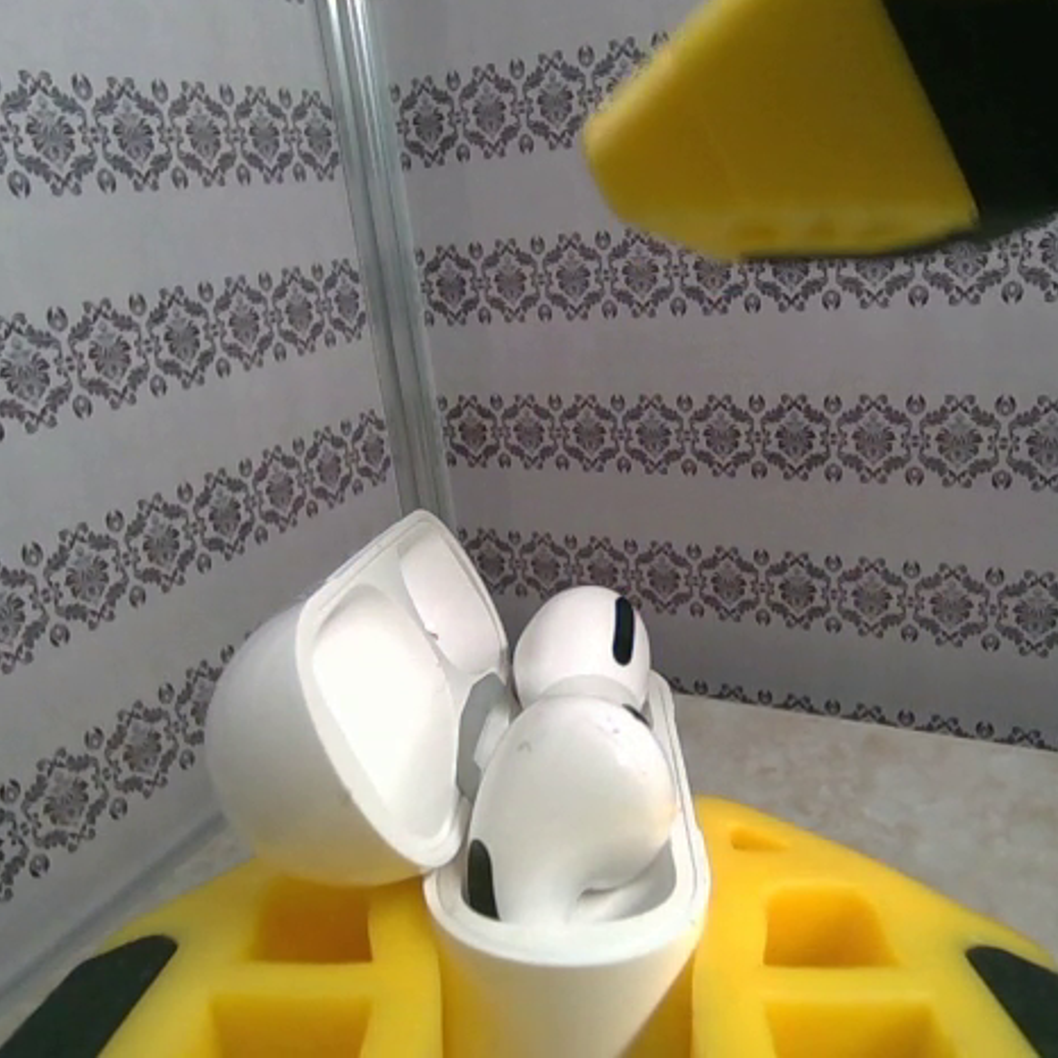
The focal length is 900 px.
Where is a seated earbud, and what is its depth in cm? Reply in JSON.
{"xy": [573, 813], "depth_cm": 6.1}
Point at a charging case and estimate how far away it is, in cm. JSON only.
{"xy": [362, 711], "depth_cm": 6.6}
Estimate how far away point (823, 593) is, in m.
0.733
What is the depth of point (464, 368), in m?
0.816
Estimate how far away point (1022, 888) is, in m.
0.508
